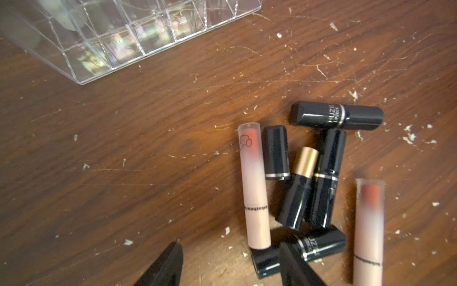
left or right from the jaws to the tube at (253, 171) ... right
the tube at (253, 171) forward separation from fingertips along the approach axis (centimetres) ... 4.7
